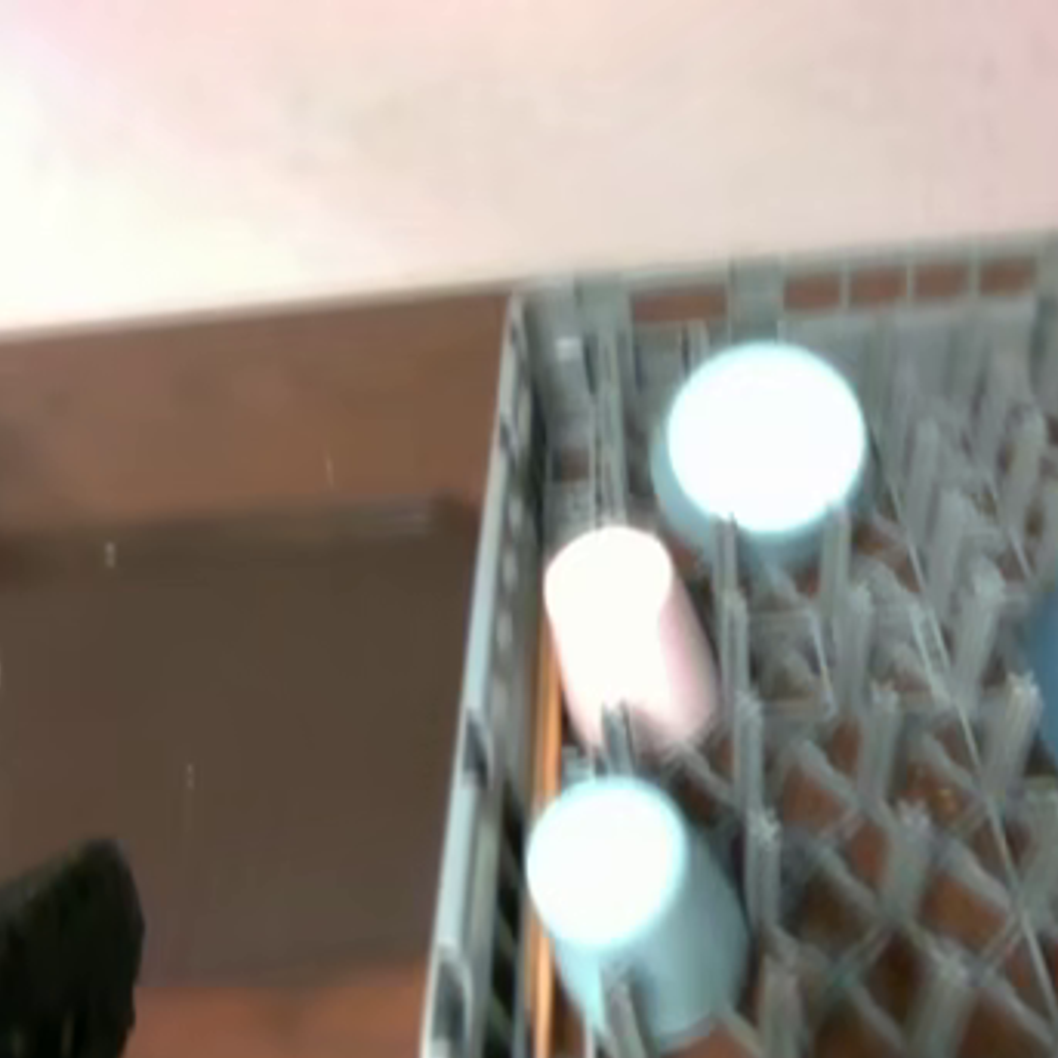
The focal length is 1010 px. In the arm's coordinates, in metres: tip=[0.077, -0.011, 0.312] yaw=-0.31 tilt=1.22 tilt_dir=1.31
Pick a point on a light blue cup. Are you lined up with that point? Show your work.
Light blue cup: at (633, 899)
Going straight down, the gripper lands: below the image
Error right in the image ≈ -0.016 m
Error up in the image ≈ 0.104 m
Image right, in the arm's axes = (cos(yaw), sin(yaw)) = (cos(-0.31), sin(-0.31)) = (0.952, -0.305)
Image up, in the arm's axes = (-sin(yaw), cos(yaw)) = (0.305, 0.952)
Move = error right × image right + error up × image up = -0.016 × (0.952, -0.305) + 0.104 × (0.305, 0.952) = (0.016, 0.104) m
Goal = tip + move = (0.077, -0.011) + (0.016, 0.104) = (0.093, 0.093) m
Distance to move = √(0.016² + 0.104²) = 0.105 m
Lined up (within 0.02 m)? 0.105 ≥ 0.02, so no
